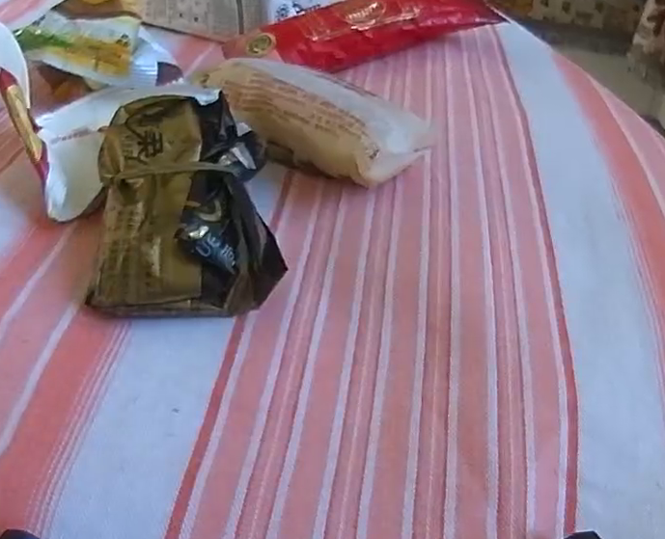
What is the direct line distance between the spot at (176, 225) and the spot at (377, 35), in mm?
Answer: Looks like 141mm.
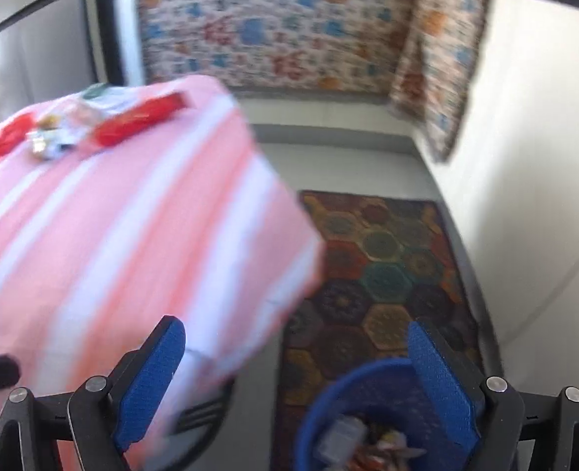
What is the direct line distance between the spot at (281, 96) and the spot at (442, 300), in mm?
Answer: Looks like 827mm.
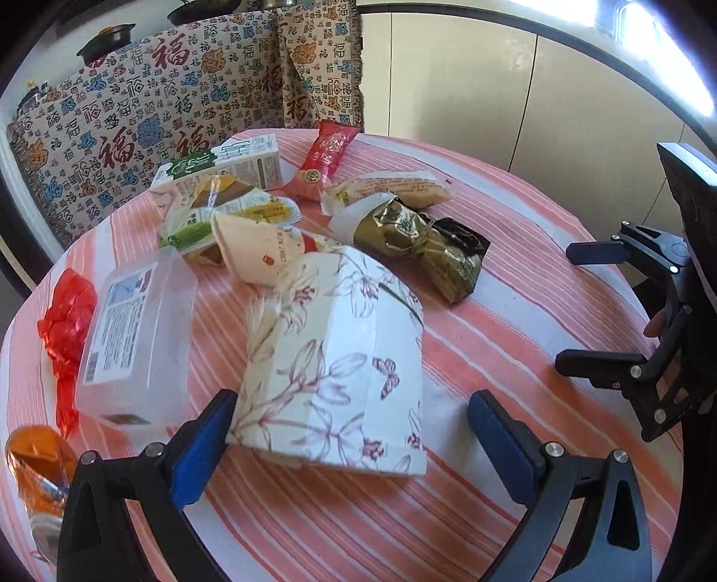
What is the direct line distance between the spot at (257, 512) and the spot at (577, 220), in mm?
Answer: Looks like 336mm.
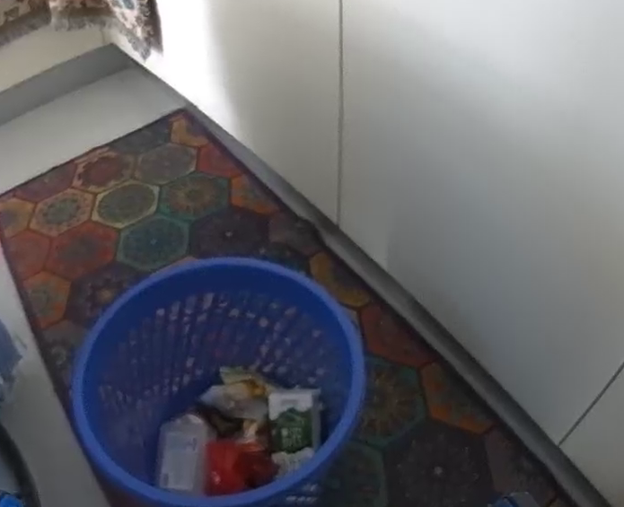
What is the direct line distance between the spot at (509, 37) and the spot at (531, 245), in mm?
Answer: Looks like 189mm.
